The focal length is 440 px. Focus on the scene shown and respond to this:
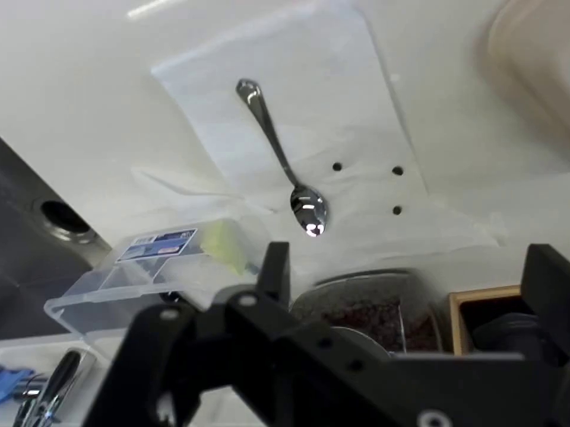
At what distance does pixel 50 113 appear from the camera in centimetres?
43.6

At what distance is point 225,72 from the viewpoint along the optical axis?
360 mm

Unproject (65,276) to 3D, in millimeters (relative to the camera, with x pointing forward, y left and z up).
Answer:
(1011, 482, -140)

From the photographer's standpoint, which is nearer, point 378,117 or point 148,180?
point 378,117

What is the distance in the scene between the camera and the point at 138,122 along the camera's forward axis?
0.418 metres

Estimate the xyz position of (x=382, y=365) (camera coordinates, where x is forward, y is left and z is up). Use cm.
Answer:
(8.3, -1.9, -3.0)

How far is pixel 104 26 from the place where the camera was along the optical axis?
0.359 meters

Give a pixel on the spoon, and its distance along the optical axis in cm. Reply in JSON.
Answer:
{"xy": [306, 200], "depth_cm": 42.5}

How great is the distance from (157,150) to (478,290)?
14.83 inches

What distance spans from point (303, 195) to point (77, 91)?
0.733ft

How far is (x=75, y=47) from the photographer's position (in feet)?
1.240

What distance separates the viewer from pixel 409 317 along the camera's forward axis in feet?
1.522

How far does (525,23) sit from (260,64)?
0.191 meters

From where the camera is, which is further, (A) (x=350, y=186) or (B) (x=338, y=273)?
(B) (x=338, y=273)

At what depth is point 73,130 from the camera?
1.454 feet

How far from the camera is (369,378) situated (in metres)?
0.079

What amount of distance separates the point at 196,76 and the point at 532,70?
0.252 m

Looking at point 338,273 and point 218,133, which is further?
point 338,273

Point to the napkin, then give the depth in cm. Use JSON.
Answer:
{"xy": [326, 101], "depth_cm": 35.7}
